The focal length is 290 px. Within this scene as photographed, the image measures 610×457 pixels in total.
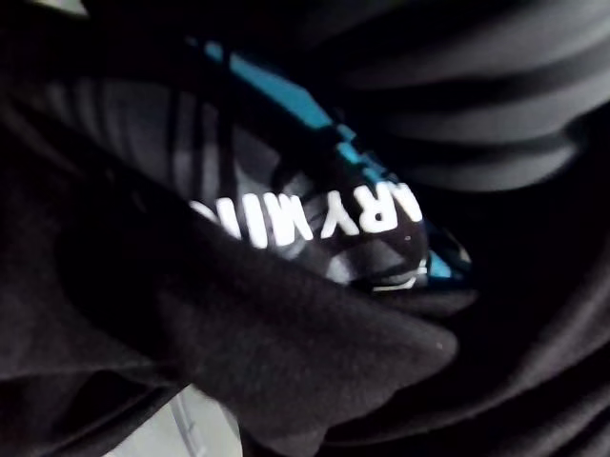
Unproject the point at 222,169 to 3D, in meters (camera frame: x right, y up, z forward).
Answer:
(-0.020, 0.015, 0.062)

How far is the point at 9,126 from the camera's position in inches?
2.43

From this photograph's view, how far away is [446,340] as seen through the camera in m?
0.058

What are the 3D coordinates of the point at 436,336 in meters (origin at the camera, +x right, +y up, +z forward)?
(0.025, -0.020, 0.058)

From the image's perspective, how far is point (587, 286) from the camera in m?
0.063

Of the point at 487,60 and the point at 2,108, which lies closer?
the point at 2,108

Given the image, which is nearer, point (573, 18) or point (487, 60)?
point (573, 18)

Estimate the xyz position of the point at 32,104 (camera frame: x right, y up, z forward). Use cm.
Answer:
(-6.2, 2.9, 6.3)

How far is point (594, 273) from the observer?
0.064 m

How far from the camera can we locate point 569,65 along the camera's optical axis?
8.5 cm

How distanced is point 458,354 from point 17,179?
114 mm

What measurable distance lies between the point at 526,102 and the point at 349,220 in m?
0.050

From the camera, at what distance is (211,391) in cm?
5.8

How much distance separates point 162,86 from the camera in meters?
0.070

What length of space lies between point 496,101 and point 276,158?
0.054 metres

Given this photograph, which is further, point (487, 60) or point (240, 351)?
point (487, 60)

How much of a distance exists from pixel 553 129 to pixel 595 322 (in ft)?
0.157

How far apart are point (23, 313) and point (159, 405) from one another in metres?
0.050

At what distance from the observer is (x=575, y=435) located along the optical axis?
0.245 feet

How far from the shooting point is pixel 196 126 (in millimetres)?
63
